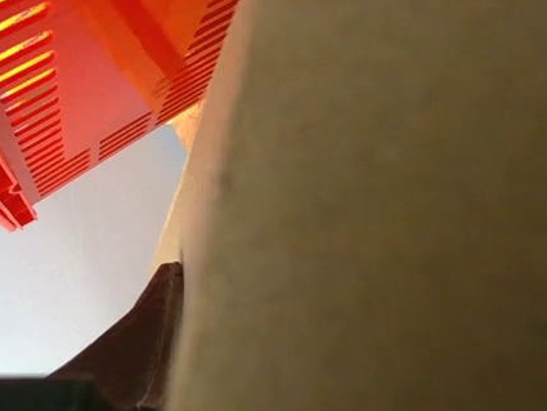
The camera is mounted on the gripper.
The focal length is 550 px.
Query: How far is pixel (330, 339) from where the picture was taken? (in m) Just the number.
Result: 0.052
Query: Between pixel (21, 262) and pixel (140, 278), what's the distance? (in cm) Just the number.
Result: 16.9
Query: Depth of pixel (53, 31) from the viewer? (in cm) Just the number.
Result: 16.7
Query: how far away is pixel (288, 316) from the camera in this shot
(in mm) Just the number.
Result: 54
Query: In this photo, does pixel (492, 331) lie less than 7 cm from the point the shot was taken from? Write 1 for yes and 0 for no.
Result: 1
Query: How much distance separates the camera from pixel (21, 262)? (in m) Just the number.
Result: 0.720
